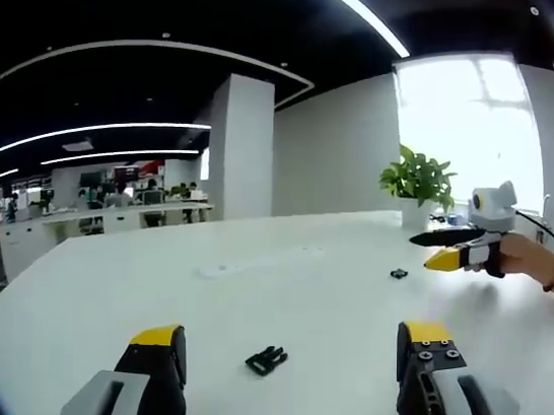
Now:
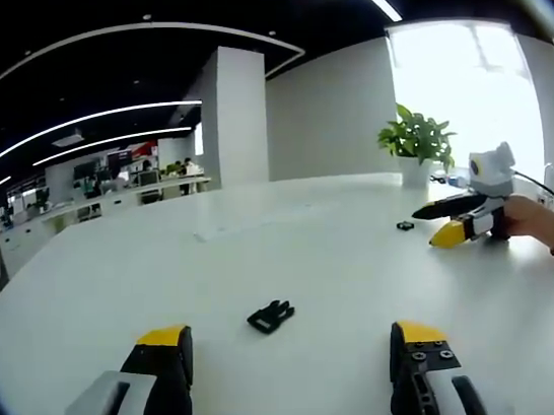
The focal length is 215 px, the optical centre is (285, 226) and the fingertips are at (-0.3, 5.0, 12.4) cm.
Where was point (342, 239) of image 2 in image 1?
[339, 288]
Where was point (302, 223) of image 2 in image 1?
[303, 269]
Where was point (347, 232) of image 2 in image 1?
[345, 280]
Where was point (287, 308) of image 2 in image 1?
[281, 354]
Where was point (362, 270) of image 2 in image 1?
[356, 318]
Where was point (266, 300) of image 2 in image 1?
[262, 346]
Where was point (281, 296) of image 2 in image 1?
[277, 342]
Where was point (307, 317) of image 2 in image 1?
[300, 361]
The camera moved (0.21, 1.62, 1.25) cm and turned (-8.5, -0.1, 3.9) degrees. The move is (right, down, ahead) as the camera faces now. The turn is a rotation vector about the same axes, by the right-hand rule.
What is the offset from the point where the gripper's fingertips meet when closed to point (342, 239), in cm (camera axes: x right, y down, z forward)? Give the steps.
In image 1: (339, 288)
Lens distortion: too large to triangulate
Estimated depth ≈ 25.5 cm
Right of the camera ≈ 7.0 cm
Down from the camera ≈ 1.7 cm
From the fingertips = (right, down, depth) - fingertips = (7.0, 1.7, 25.5) - (-0.3, 5.0, 12.4) = (7.3, -3.3, 13.1) cm
Would the fingertips close on that exact spot? no
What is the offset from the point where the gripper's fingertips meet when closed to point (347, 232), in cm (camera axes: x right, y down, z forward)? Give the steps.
In image 1: (345, 280)
Lens distortion: too large to triangulate
Estimated depth ≈ 27.7 cm
Right of the camera ≈ 8.3 cm
Down from the camera ≈ 0.9 cm
From the fingertips = (right, down, depth) - fingertips = (8.3, 0.9, 27.7) - (-0.3, 5.0, 12.4) = (8.6, -4.1, 15.3) cm
Would the fingertips close on that exact spot? no
